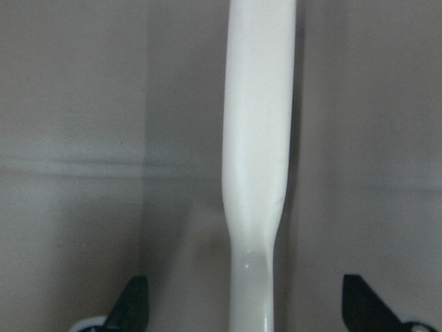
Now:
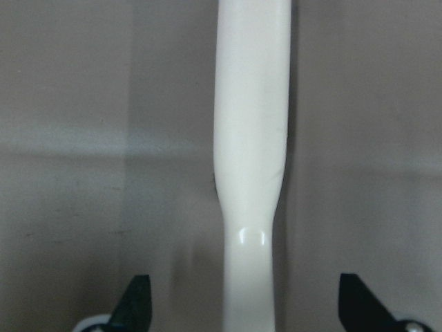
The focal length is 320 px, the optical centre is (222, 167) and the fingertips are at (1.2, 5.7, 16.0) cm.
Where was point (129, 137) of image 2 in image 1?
[146, 158]
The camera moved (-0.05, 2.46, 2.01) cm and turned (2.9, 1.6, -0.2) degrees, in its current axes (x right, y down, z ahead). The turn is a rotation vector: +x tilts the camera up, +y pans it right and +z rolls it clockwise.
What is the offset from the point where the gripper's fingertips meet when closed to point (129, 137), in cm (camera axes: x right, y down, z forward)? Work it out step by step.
Match in image 1: (146, 158)
Lens distortion: small
Corrected for the turn = (146, 158) rotated by (-2.9, -1.6, 0.2) degrees = (137, 174)
Parallax in y = 174 - 137 = 37 px
Pixels from centre = 174 - 167 = 7 px
Depth = (focal length * move down - pixels from centre * move ahead) / parallax = (320 * 2.46 - 7 * 2.01) / 37 = (787.2 - 14.07) / 37 = 773.13 / 37 = 20.9 cm
Right of the camera = (x - centre x) * depth / focal length = (129 - 222) * 20.9 / 320 = -6.1 cm
Down from the camera = (y - centre y) * depth / focal length = (137 - 167) * 20.9 / 320 = -2.0 cm
Offset = (right, down, depth) - fingertips = (-6.1, -2.0, 20.9) - (1.2, 5.7, 16.0) = (-7.3, -7.7, 4.9) cm
If I closed now, would that point be between the fingertips? no
